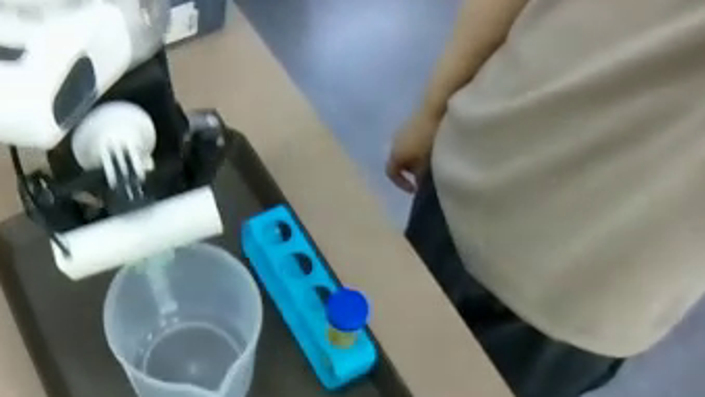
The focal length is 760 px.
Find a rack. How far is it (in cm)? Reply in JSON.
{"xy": [304, 289], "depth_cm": 66.1}
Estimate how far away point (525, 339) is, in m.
0.800
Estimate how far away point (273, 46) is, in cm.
205.2
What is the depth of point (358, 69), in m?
2.033
